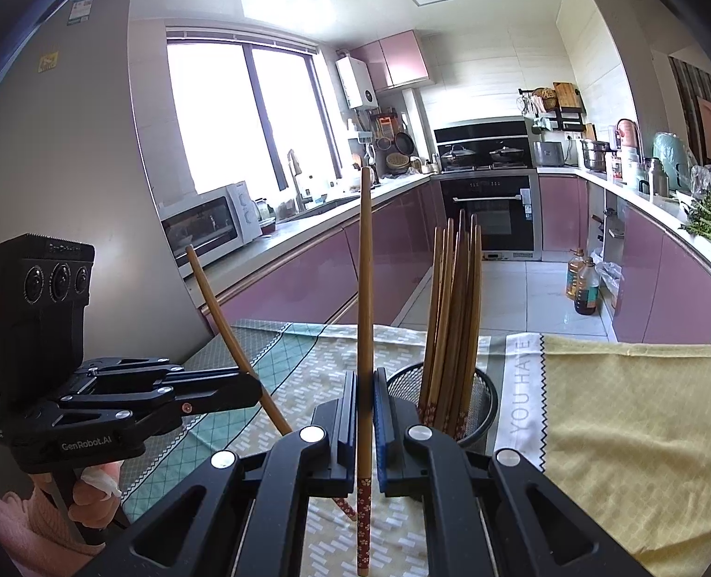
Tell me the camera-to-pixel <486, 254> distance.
It's about 7.3 ft away.
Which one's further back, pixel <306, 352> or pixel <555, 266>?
Pixel <555, 266> is the farther one.
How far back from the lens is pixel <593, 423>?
It's 0.6 ft away.
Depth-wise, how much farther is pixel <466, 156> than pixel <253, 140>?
Pixel <466, 156> sits 1.8 ft further back.
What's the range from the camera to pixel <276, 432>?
It's roughly 1.0 ft from the lens.
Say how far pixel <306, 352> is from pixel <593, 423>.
~1.3 ft
